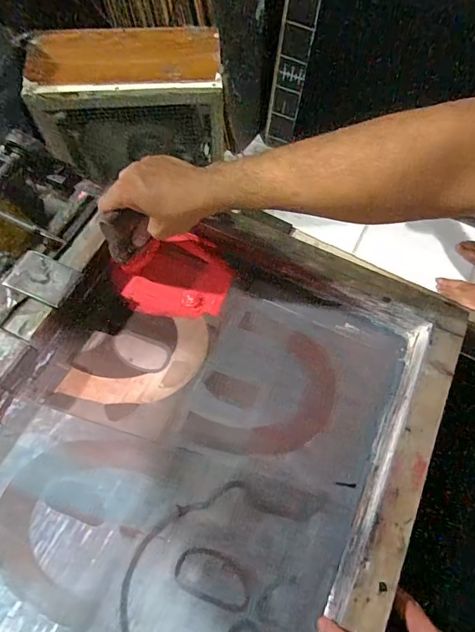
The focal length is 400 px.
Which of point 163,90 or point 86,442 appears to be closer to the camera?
point 86,442

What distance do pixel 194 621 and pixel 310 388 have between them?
0.257 metres

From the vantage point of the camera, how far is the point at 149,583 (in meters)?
0.387

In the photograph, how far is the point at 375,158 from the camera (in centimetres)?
30.6

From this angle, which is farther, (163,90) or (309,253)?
(163,90)

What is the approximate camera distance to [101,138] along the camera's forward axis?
3.524ft

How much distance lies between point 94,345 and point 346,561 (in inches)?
14.11

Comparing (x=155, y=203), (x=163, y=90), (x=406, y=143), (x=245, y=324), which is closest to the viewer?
(x=406, y=143)

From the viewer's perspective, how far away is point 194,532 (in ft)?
1.336

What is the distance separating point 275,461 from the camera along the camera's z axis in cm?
43.8

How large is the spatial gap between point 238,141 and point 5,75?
832 millimetres

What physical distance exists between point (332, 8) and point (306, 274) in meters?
1.103

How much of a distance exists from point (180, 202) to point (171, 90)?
67.1 cm

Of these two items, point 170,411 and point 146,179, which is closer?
point 146,179

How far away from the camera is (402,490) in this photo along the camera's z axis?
39.2 centimetres

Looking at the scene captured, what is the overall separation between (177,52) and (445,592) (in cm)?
115.7

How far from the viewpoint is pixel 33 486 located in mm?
420

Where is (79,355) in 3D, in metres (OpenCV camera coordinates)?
(-0.188, 0.048, 0.478)

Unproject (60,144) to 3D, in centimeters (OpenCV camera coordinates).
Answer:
(-46.9, -45.6, 106.3)

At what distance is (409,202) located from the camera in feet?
1.038

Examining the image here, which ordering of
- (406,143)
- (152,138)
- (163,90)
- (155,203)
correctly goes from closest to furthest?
(406,143), (155,203), (163,90), (152,138)

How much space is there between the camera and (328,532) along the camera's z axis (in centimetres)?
41.5

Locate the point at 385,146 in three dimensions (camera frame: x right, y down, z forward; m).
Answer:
(0.111, -0.127, 0.299)
